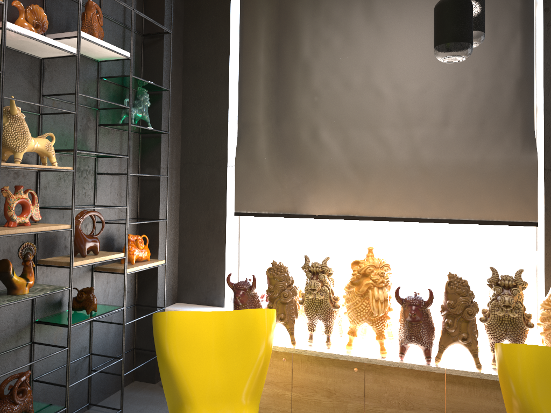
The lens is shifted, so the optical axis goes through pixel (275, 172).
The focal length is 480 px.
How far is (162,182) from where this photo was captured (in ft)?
12.3

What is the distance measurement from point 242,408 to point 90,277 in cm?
150

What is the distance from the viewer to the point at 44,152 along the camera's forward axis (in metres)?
2.62

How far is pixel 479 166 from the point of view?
324 cm

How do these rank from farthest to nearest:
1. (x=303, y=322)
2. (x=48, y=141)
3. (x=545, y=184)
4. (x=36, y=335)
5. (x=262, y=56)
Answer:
1. (x=262, y=56)
2. (x=303, y=322)
3. (x=545, y=184)
4. (x=36, y=335)
5. (x=48, y=141)

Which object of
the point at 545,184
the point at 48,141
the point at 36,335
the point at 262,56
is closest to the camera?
the point at 48,141

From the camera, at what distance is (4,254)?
261cm

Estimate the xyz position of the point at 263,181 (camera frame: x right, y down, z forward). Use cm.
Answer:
(-9, 7, 376)

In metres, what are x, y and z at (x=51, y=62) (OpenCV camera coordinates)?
(-1.38, -0.68, 2.93)

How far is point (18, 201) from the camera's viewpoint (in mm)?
2516

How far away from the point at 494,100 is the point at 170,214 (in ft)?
8.44

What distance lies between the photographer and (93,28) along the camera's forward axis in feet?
9.67

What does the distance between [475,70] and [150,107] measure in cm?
243

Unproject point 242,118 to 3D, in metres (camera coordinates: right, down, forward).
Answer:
(-0.26, -0.44, 3.86)

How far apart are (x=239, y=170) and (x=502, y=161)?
6.33ft

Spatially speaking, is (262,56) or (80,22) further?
(262,56)

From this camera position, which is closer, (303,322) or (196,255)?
(303,322)

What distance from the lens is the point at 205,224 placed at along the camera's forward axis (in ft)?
12.9

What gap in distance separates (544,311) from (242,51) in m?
2.77

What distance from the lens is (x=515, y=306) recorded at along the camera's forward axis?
2576 millimetres

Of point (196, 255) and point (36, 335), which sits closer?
point (36, 335)

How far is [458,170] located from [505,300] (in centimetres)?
102

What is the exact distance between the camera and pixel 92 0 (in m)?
3.27
